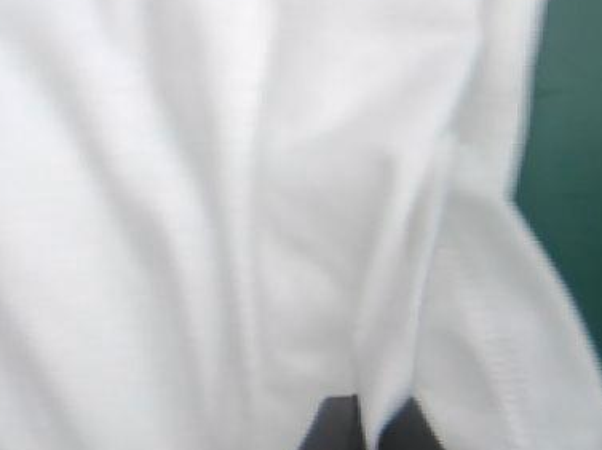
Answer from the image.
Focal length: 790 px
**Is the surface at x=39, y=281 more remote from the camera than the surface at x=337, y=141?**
Yep

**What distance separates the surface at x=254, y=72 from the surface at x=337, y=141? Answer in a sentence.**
That's roughly 0.026 metres.

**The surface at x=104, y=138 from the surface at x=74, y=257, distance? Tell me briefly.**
0.030 metres or so.

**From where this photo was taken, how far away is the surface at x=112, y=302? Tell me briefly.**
Roughly 0.192 metres.

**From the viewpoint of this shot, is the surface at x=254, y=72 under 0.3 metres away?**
Yep

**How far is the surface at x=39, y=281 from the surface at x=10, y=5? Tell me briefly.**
Roughly 0.068 metres.

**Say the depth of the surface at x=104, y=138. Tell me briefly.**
Close to 0.191 metres.

